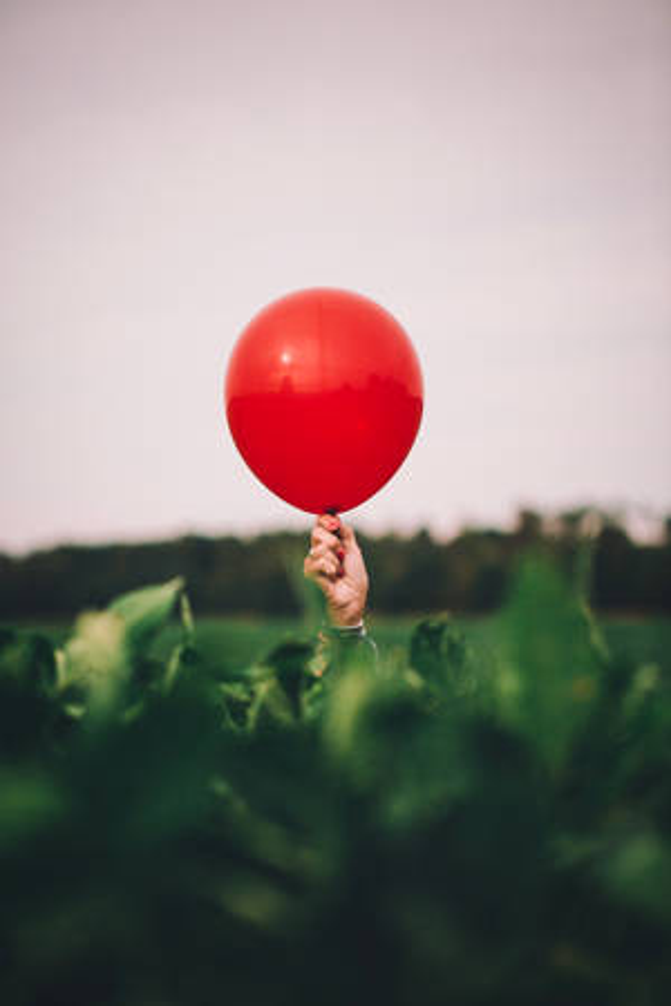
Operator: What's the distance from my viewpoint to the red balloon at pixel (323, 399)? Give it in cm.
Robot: Approx. 135.3 centimeters.
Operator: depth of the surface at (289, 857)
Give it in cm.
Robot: Approx. 52.8 centimeters.
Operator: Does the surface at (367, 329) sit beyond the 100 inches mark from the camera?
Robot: No.
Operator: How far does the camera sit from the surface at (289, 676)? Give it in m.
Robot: Approx. 0.632 meters.
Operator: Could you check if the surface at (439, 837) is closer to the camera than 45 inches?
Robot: Yes.
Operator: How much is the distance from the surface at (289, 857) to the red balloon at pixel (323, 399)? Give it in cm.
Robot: Approx. 88.0 centimeters.
